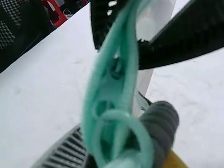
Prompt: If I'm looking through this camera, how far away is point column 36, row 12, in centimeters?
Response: ~62.2 cm

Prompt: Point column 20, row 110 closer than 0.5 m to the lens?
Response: Yes

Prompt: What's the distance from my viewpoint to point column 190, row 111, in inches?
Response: ~10.4 in

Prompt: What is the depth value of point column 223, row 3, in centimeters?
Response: ~6.9 cm

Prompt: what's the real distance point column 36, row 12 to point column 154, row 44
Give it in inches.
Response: ~24.3 in

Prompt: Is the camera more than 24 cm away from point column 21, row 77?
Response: Yes

